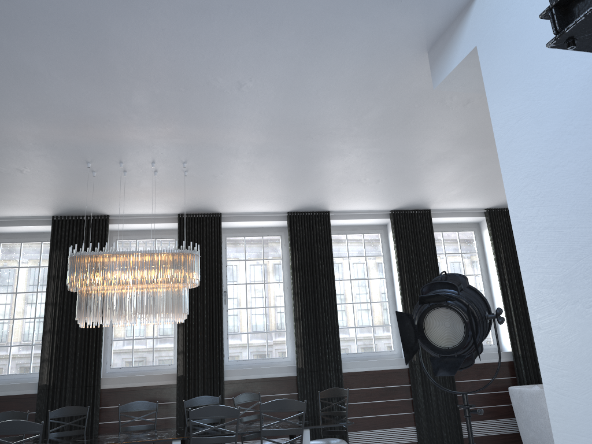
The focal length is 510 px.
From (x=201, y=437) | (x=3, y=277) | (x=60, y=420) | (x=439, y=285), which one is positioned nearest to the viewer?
(x=439, y=285)

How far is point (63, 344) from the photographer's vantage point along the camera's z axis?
6.39 m

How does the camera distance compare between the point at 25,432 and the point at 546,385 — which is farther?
the point at 25,432

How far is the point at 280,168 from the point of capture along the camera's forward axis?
224 inches

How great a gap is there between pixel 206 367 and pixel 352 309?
2.24 m

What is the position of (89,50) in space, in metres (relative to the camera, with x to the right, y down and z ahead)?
(-1.38, -1.01, 3.43)

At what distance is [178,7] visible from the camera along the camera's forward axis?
10.1 ft

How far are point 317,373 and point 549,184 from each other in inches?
195

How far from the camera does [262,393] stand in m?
6.61

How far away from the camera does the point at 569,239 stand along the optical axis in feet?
7.81

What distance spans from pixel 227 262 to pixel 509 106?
5290 mm

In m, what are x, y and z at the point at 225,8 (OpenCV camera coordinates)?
(-0.43, -1.17, 3.12)

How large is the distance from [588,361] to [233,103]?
3085 mm

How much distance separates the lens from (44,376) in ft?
20.5

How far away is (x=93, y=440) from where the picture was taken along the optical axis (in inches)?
178

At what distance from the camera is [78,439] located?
4.68 metres

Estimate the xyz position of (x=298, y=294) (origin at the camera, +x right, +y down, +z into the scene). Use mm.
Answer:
(36, 1272, 6998)

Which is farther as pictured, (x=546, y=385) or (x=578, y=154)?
(x=546, y=385)

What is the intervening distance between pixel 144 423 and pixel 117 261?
257cm

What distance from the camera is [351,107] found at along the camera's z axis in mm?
4427

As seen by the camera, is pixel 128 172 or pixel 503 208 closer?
pixel 128 172

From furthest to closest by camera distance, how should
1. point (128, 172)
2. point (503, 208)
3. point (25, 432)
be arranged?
point (503, 208) > point (128, 172) > point (25, 432)

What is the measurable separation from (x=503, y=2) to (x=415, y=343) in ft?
6.55
